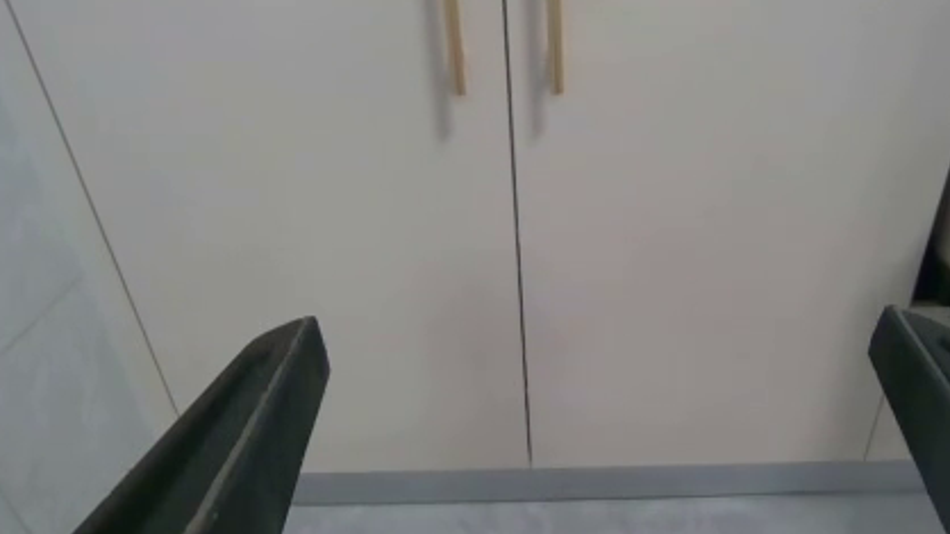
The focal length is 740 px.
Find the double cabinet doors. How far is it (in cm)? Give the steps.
Position in the image: (503, 203)
Edges: (98, 211), (932, 211)
Size in the image = 932 - 98 = 834 px
Physical size: about 80.5 cm
Distance from the camera = focal length * physical size / size in the image = 740 * 80.5 / 834 = 71.4 cm
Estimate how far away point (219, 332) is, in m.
0.795
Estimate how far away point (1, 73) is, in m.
0.630
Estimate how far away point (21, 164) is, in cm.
65.8
